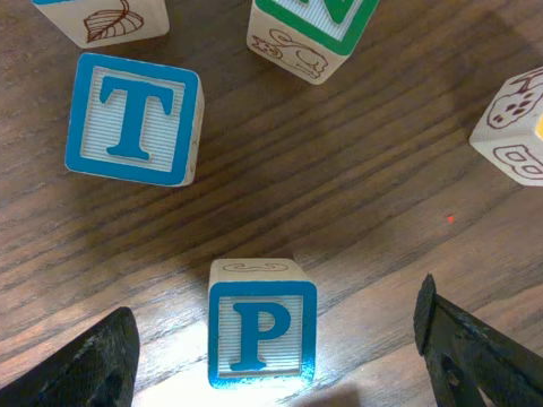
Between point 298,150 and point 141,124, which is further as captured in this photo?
point 298,150

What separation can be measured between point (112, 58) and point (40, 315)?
0.285 feet

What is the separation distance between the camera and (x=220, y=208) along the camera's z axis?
0.412ft

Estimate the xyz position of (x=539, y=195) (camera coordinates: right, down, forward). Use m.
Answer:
(0.104, -0.003, 0.141)

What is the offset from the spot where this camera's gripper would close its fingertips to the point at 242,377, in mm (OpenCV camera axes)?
(-7, 12, 3)

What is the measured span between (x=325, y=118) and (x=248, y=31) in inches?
1.51

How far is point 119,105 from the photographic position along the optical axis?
9.1 cm

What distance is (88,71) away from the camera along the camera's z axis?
0.09 metres

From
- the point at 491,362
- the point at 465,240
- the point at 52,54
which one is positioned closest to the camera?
the point at 491,362

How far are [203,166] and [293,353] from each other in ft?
0.21

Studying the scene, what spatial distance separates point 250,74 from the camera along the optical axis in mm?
124

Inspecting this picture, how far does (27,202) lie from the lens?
0.384 feet

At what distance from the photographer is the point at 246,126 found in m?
0.12

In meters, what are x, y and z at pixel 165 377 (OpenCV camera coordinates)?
(-0.036, 0.060, 0.126)

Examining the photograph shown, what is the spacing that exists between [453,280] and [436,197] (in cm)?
3.3

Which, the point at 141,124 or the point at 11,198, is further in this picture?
the point at 11,198

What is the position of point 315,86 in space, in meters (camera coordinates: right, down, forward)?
(0.015, -0.041, 0.128)

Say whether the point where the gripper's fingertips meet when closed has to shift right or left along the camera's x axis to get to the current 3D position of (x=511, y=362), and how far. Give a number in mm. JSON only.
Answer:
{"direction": "right", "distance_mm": 42}

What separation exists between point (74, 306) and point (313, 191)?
0.09m

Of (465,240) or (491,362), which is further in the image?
(465,240)

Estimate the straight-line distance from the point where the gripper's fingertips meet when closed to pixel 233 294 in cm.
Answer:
1.4

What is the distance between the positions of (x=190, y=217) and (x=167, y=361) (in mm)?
50

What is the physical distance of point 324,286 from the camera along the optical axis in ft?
0.43

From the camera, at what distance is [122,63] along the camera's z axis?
0.295 ft

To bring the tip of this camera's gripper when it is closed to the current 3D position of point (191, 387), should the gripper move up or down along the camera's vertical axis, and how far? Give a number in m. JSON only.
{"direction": "down", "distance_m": 0.030}

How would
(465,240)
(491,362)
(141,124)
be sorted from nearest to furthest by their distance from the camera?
(491,362) → (141,124) → (465,240)

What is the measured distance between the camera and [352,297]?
13.4 cm
